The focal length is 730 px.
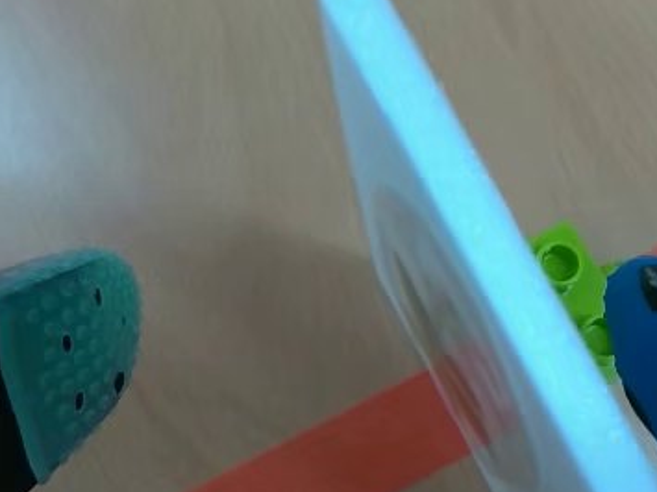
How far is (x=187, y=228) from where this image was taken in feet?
0.558

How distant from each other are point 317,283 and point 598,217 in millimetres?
63

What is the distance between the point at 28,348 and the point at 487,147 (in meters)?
0.102

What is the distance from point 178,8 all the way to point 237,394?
9.7cm

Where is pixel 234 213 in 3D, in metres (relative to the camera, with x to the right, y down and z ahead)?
(-0.021, -0.007, 0.169)

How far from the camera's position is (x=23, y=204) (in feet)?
0.589

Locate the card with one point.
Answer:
(483,324)

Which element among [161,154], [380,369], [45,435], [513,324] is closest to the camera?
[513,324]

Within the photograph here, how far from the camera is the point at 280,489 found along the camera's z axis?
0.149 metres

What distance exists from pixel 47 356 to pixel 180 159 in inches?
2.98

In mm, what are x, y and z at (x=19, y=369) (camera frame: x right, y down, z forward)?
(-41, 17, 103)

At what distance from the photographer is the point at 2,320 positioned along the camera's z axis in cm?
10.0

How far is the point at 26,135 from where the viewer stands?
18.5 centimetres

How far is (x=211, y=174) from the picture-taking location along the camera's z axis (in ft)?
0.567

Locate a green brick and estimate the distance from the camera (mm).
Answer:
(572, 274), 142 mm

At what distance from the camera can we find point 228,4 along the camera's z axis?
185 millimetres

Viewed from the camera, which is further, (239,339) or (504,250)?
(239,339)

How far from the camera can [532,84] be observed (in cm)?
16.4

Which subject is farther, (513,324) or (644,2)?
(644,2)
